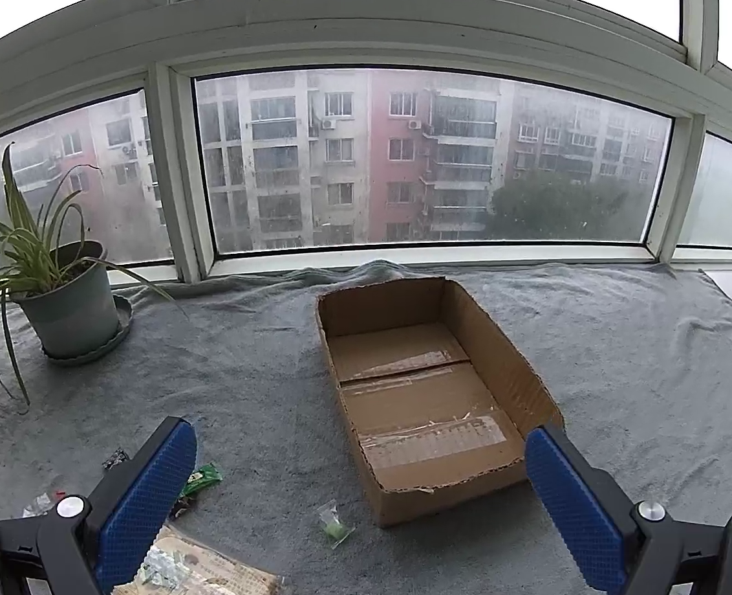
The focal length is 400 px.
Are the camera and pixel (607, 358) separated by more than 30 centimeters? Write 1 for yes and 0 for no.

1

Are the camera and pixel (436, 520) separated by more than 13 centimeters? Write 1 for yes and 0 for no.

1

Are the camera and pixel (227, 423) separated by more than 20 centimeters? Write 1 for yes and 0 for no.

1

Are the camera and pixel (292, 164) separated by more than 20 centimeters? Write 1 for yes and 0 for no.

1

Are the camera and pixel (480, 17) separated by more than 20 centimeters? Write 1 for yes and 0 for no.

1

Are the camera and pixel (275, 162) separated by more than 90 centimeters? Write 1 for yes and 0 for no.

0

